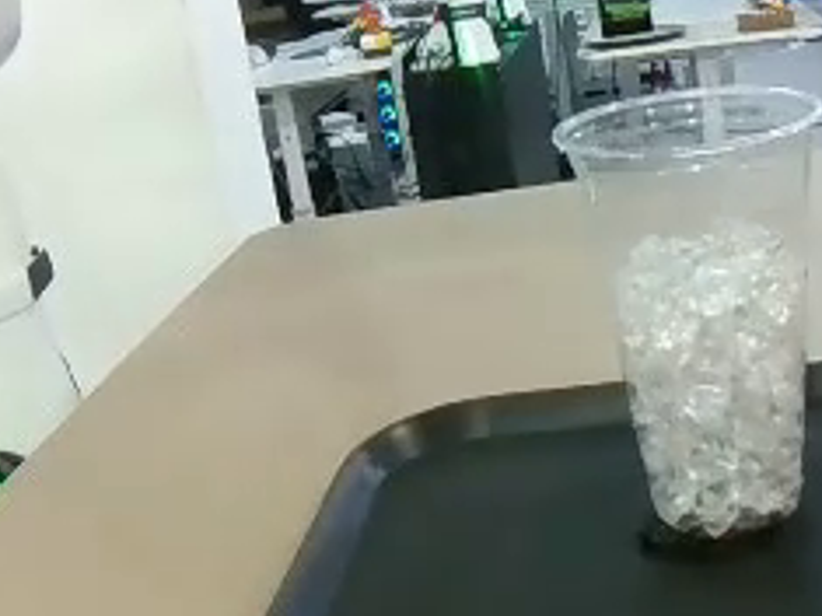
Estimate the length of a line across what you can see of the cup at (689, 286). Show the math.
True span: about 15.1 cm
Edges: (689, 92), (689, 533)
Span in pixels = 533 - 92 = 441 px
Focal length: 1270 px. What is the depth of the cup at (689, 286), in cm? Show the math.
Distance = focal length * true span / span in pixels = 1270 * 15.1 / 441 = 43.5 cm
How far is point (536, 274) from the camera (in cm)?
75.7
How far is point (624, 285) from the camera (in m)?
0.420
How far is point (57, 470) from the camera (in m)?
0.590
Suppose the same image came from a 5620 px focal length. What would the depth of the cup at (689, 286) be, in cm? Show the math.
Distance = focal length * true span / span in pixels = 5620 * 15.1 / 441 = 192.4 cm
